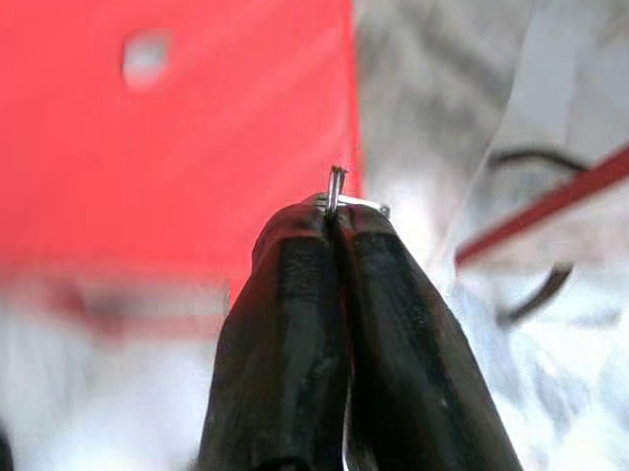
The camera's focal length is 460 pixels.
Question: Is the spot at (213, 110) farther from the camera than the spot at (71, 444), or is it the other way around?
Answer: the spot at (71, 444)

Question: So how far away from us is the spot at (272, 6) in this picture?
Answer: 288 millimeters

Question: The spot at (33, 386) farther than the spot at (145, 27) by?
Answer: 329 millimeters

Question: Compute the depth of the spot at (64, 357) in camera coordinates.
Answer: 613 millimeters

Question: Depth to the spot at (366, 12), please.
Answer: 847 millimeters

Question: For the log: distance between the spot at (272, 6) and the spot at (71, 444)?
Answer: 599 millimeters

Question: Compute the norm of the vector from the spot at (145, 27) to the spot at (33, 386).
Answer: 544 millimeters

